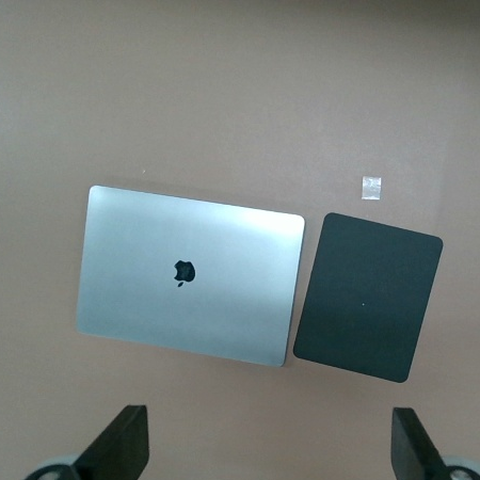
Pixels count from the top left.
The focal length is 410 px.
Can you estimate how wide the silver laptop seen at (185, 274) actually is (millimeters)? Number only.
207

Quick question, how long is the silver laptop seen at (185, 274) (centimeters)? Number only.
29.9

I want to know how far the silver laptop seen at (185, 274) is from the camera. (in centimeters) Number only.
56.7

